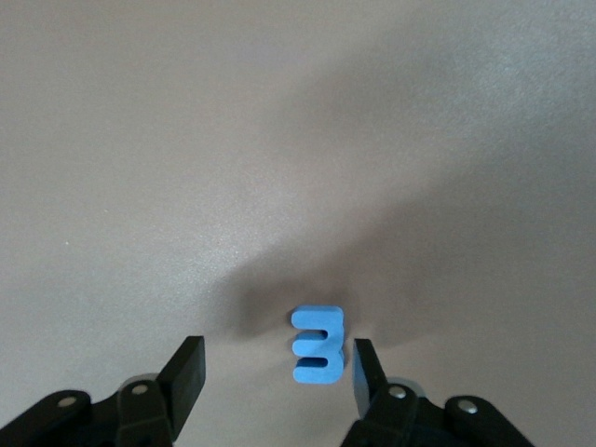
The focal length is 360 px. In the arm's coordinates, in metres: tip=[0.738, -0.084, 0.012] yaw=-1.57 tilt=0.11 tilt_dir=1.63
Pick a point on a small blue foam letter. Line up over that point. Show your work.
Small blue foam letter: at (318, 345)
Where the gripper would land: (283, 348)
Offset right in the picture ~ 0.017 m
Offset up in the picture ~ 0.006 m
Picture right, in the arm's axes = (cos(yaw), sin(yaw)) = (cos(-1.57), sin(-1.57)) = (0.001, -1.000)
Picture up, in the arm's axes = (-sin(yaw), cos(yaw)) = (1.000, 0.001)
Move = offset right * picture right + offset up * picture up = 0.017 * (0.001, -1.000) + 0.006 * (1.000, 0.001) = (0.006, -0.017) m
Target = tip + move = (0.738, -0.084) + (0.006, -0.017) = (0.744, -0.101) m
Distance to move = sqrt(0.006**2 + (-0.017)**2) = 0.018 m
Lined up before the move (within 0.02 m)? 0.018 < 0.02, so yes
